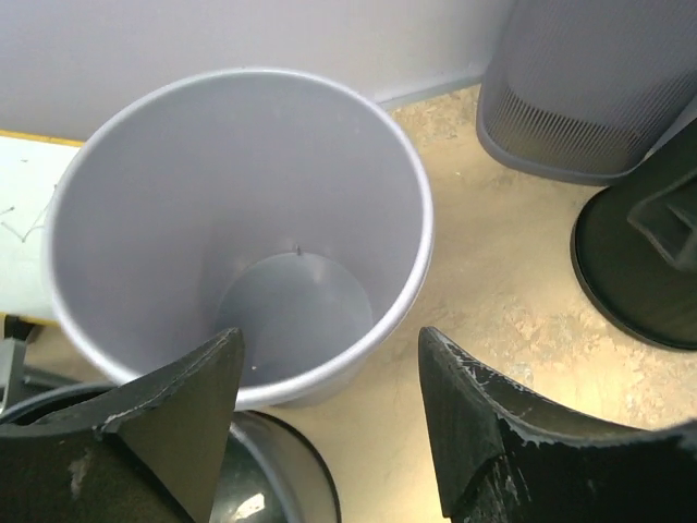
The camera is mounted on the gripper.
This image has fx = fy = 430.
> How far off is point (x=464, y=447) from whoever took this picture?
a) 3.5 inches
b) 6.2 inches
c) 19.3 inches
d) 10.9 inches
a
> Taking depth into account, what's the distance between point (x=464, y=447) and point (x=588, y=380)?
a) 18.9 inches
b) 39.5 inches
a
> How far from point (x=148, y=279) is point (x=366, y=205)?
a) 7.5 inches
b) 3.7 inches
a
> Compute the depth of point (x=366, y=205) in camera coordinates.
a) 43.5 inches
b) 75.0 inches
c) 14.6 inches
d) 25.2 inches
c
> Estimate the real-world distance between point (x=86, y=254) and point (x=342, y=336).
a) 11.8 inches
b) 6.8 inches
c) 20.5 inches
a
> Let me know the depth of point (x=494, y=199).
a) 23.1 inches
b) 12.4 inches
a
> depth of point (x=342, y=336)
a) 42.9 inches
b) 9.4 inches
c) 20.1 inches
c
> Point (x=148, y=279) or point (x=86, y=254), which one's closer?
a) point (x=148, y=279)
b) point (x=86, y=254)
b
